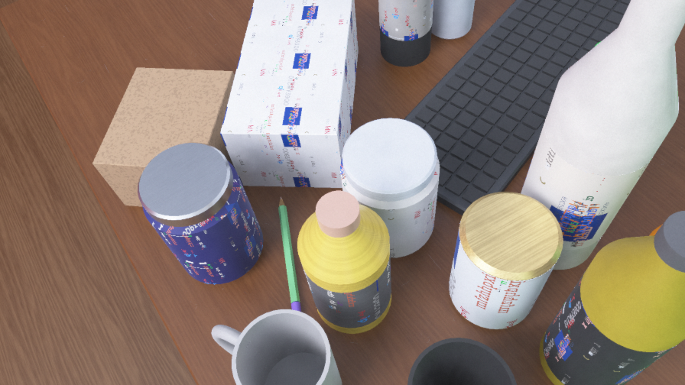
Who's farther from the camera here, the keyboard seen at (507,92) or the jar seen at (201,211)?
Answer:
keyboard
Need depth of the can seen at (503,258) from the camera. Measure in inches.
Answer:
15.6
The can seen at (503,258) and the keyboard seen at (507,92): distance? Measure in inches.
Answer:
10.4
